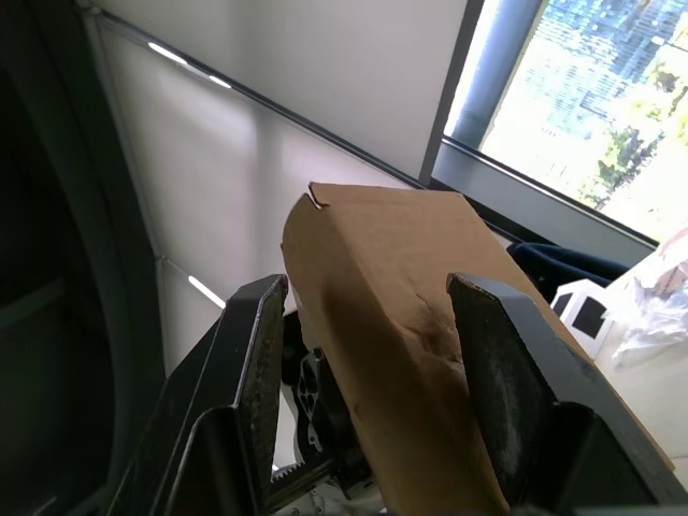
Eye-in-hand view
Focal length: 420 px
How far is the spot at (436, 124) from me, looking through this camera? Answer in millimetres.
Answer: Looks like 826 mm.
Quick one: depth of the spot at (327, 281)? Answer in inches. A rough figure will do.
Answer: Somewhere near 4 in.
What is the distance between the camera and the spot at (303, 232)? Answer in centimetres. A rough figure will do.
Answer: That's 12 cm.
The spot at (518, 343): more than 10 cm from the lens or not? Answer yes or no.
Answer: no
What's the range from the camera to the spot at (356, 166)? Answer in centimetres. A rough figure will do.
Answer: The camera is 99 cm from the spot at (356, 166).
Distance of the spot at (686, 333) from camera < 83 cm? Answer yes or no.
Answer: yes
